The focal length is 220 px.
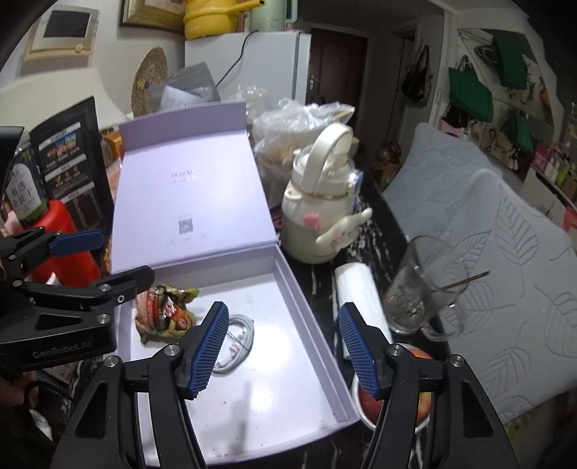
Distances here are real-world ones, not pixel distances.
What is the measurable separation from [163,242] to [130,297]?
151 millimetres

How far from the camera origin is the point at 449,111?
3.604ft

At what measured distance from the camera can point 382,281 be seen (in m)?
0.32

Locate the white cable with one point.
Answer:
(238, 340)

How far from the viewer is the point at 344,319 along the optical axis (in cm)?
10.9

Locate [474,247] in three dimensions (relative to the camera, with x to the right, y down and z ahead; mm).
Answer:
(353, 2, 301)

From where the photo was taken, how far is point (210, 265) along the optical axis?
0.26 metres

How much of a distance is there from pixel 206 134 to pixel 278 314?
0.31 meters

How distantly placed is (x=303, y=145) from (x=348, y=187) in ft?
0.46

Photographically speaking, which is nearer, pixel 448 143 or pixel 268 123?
pixel 268 123

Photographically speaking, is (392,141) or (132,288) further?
(392,141)

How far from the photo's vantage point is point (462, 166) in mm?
480

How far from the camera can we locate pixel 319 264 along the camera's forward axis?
1.090ft

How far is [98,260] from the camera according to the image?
276 millimetres

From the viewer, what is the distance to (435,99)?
1117mm

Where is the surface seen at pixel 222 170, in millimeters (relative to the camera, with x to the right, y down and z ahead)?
(-90, -112, 305)

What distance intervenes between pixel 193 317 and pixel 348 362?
7.46 inches

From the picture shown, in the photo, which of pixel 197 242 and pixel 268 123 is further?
pixel 268 123
